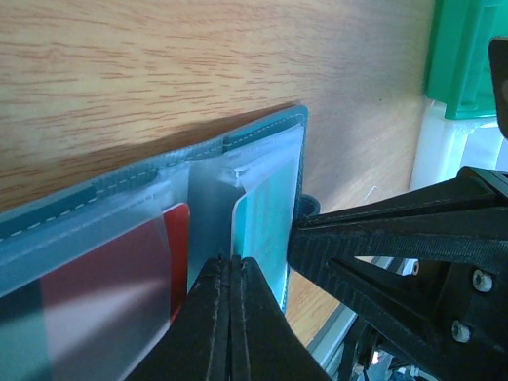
Prompt: Where would the green two-compartment bin seen at [489, 11] land, top or bottom, once the image is given a quarter-turn clockwise?
Response: Bottom.

Prompt: If the image is given a quarter turn counterclockwise, would the teal credit card seen at [268, 206] end up above or below the red credit card seen at [174, 240]?
Response: Above.

Prompt: To shift a digital zoom from framing the red credit card seen at [174, 240] to framing the teal credit card seen at [268, 206], which horizontal direction must the view pan in the image, left or right?
Response: Right.

